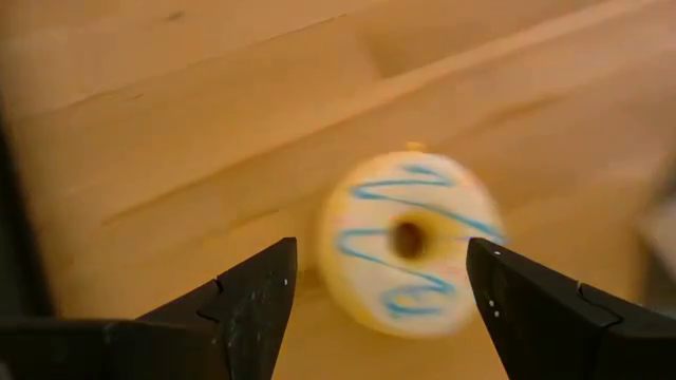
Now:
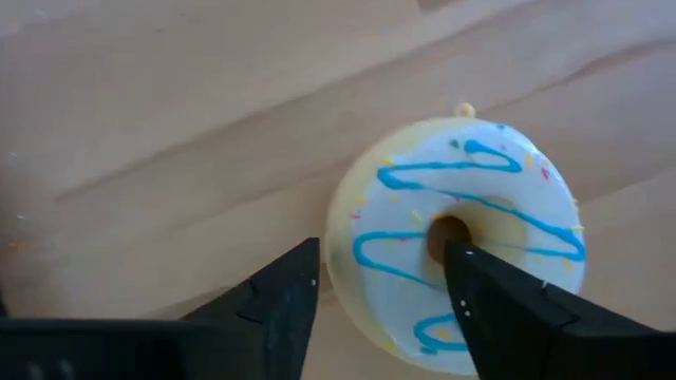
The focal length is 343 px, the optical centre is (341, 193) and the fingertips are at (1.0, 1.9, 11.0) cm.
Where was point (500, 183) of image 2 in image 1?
[437, 193]
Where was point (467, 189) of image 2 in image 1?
[415, 198]
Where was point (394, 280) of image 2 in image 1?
[368, 264]
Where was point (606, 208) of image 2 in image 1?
[526, 215]
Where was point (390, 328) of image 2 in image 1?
[365, 301]
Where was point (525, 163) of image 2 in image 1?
[455, 180]
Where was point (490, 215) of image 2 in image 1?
[433, 216]
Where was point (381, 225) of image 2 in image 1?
[356, 225]
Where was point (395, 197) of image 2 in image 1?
[365, 205]
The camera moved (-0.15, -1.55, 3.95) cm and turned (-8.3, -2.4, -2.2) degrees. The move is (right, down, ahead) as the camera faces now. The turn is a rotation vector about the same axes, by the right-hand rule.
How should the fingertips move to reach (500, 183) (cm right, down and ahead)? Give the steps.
Match in image 1: (437, 193)
Lens distortion: small
Without the rotation = (437, 193) rotated by (8.3, 2.4, 2.2) degrees = (455, 147)
Shift in x = 455 - 500 = -45 px
Pixels from centre = 455 - 341 = 114 px
Depth = (focal length · move right - pixels from centre · move ahead) / shift = (343 · (-0.15) - 114 · 3.95) / (-45) = (-51.45 - 450.3) / (-45) = -501.75 / (-45) = 11.2 cm
Right of the camera = (x - centre x) · depth / focal length = (500 - 341) · 11.2 / 343 = 5.2 cm
Down from the camera = (y - centre y) · depth / focal length = (183 - 193) · 11.2 / 343 = -0.3 cm
From the fingertips = (right, down, depth) - fingertips = (5.2, -0.3, 11.2) - (1.0, 1.9, 11.0) = (4.2, -2.2, 0.2) cm
Would the fingertips close on that exact spot? no
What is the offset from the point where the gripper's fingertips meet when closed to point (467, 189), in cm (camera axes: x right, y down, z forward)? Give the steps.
Match in image 1: (415, 198)
Lens distortion: small
Without the rotation = (415, 198) rotated by (8.3, 2.4, 2.2) degrees = (432, 151)
Shift in y = 151 - 189 = -38 px
Pixels from centre = 151 - 193 = -42 px
Depth = (focal length · move down - pixels from centre · move ahead) / shift = (343 · (-1.55) - (-42) · 3.95) / (-38) = (-531.65 - (-165.9)) / (-38) = -365.75 / (-38) = 9.6 cm
Right of the camera = (x - centre x) · depth / focal length = (467 - 341) · 9.6 / 343 = 3.5 cm
Down from the camera = (y - centre y) · depth / focal length = (189 - 193) · 9.6 / 343 = -0.1 cm
From the fingertips = (right, down, depth) - fingertips = (3.5, -0.1, 9.6) - (1.0, 1.9, 11.0) = (2.5, -2.0, -1.4) cm
Would the fingertips close on that exact spot? no
